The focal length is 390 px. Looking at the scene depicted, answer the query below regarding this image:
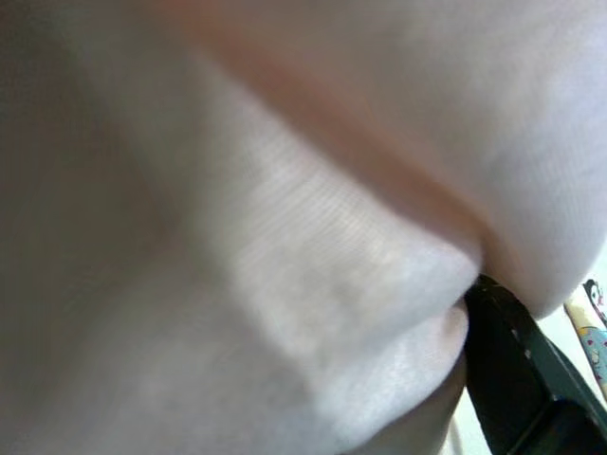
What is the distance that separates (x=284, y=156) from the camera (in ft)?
0.200

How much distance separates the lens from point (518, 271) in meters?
0.078

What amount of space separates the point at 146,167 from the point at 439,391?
7.1 centimetres

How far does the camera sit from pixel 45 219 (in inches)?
2.45

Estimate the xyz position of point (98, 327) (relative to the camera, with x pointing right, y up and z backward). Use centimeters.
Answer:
(-3.5, -1.7, -6.5)

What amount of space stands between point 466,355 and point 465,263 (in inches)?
1.04

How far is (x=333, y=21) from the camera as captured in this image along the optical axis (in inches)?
2.48

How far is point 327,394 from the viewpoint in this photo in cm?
6.1

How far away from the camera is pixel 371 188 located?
59 millimetres

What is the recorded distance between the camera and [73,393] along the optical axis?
65 mm

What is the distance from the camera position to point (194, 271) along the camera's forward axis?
6.5 centimetres

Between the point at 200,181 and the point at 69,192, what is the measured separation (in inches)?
0.84

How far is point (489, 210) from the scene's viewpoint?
0.220ft

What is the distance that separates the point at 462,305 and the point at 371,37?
0.055 meters

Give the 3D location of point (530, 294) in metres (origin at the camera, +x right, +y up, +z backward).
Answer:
(0.048, -0.015, -0.082)

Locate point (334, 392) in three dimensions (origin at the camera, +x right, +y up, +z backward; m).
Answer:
(0.005, -0.027, -0.061)

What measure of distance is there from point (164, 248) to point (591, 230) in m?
0.075

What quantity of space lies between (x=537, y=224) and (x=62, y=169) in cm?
8.1
